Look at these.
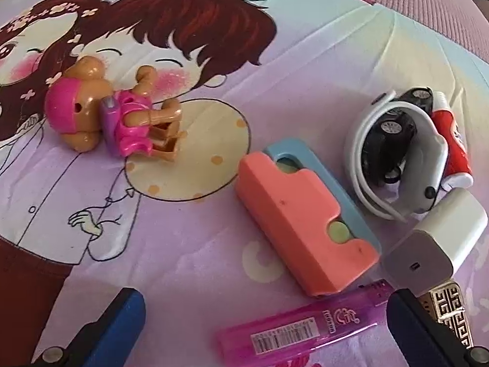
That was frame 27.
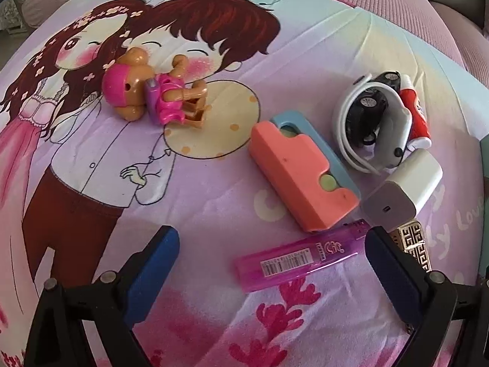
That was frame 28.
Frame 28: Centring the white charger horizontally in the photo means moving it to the left.
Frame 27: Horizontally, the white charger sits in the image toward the right.
